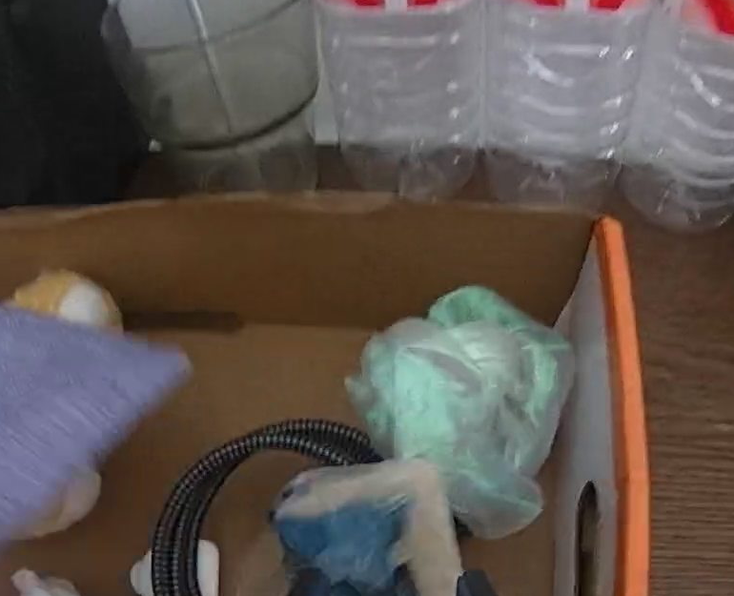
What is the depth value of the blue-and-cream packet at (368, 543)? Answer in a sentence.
Its depth is about 17.2cm.
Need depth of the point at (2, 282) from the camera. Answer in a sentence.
Its depth is about 27.9cm.
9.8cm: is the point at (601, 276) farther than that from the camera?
Yep.
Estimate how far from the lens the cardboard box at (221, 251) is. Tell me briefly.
About 24.6cm from the camera.
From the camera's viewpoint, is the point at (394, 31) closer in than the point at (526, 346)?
Nope.
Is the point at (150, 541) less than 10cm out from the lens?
Nope.
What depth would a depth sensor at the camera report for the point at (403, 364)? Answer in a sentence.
I'd estimate 19.3cm.
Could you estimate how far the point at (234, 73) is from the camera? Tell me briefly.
About 25.3cm from the camera.
